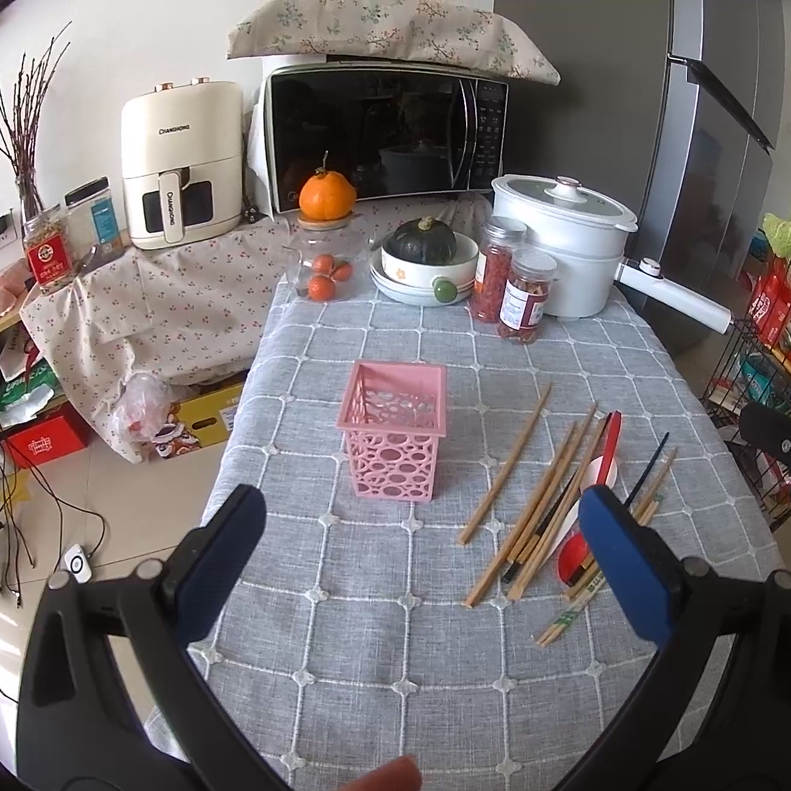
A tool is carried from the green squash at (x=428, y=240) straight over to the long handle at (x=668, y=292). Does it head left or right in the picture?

right

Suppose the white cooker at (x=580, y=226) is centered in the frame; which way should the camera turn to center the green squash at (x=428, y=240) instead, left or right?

left

